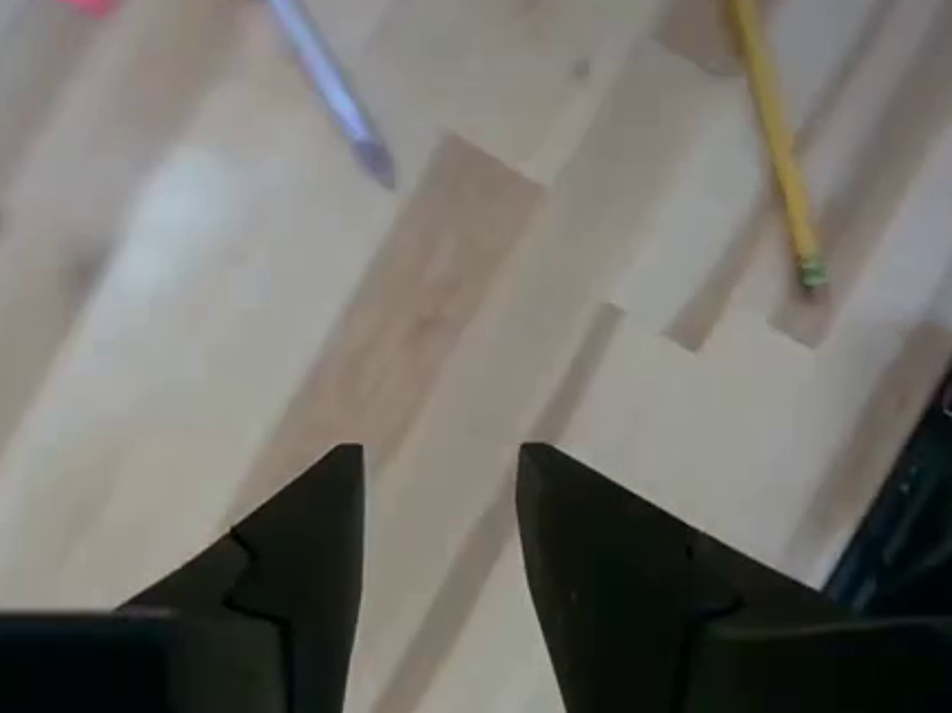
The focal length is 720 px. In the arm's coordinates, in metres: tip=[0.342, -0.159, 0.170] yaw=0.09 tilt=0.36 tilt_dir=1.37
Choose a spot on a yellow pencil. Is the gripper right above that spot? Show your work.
Yellow pencil: at (806, 244)
Spot straight below the gripper: (359, 398)
Gap right in the picture ≈ 0.189 m
Gap up in the picture ≈ 0.064 m
Picture right, in the arm's axes = (cos(yaw), sin(yaw)) = (cos(0.09), sin(0.09)) = (0.996, 0.090)
Picture up, in the arm's axes = (-sin(yaw), cos(yaw)) = (-0.090, 0.996)
Move = gap right × picture right + gap up × picture up = 0.189 × (0.996, 0.090) + 0.064 × (-0.090, 0.996) = (0.182, 0.081) m
Target = tip + move = (0.342, -0.159) + (0.182, 0.081) = (0.524, -0.078) m
Length of the move = √(0.182² + 0.081²) = 0.199 m
Lined up (within 0.02 m)? 0.199 ≥ 0.02, so no
